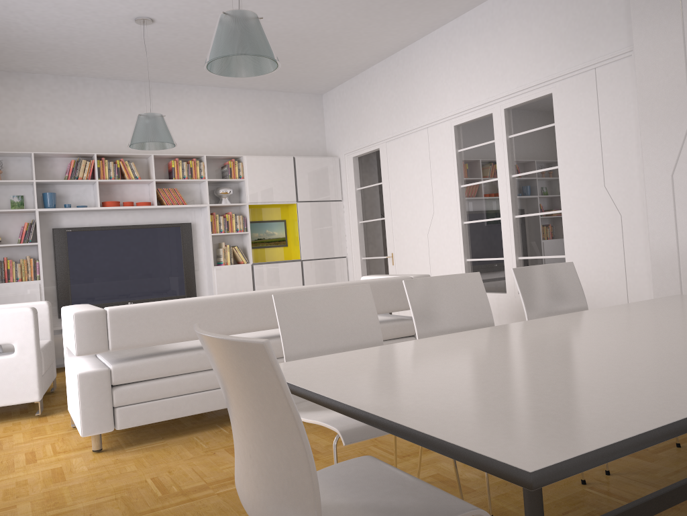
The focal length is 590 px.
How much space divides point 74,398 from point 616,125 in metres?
4.47

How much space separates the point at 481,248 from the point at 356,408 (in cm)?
522

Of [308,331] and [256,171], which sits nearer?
[308,331]

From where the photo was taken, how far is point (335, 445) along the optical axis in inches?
80.2

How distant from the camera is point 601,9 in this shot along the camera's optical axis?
4.91 meters

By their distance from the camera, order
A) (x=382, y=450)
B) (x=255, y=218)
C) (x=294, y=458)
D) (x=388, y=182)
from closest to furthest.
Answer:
(x=294, y=458)
(x=382, y=450)
(x=388, y=182)
(x=255, y=218)

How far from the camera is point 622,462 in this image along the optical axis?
2.78 metres

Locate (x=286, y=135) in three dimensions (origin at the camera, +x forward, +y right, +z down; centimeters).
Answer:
(880, -84, -163)

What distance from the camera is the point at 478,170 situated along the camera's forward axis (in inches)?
250

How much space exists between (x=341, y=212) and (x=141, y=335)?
5.37 metres

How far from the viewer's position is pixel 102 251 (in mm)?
7305

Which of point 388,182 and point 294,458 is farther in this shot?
point 388,182

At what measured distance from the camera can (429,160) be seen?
697cm

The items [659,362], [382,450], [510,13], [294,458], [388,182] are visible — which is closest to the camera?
[294,458]

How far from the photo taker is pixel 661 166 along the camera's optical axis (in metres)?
4.37

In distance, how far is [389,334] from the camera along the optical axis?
178 inches

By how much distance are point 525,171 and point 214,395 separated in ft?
12.0

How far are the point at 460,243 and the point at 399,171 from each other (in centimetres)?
142

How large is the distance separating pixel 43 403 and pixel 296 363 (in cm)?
396

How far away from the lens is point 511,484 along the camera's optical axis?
8.64ft

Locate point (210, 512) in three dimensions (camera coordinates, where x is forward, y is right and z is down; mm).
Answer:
(2570, -575, 1154)

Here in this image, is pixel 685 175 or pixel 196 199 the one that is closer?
pixel 685 175

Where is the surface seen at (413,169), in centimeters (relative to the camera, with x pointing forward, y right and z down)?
(725, 85, -92)
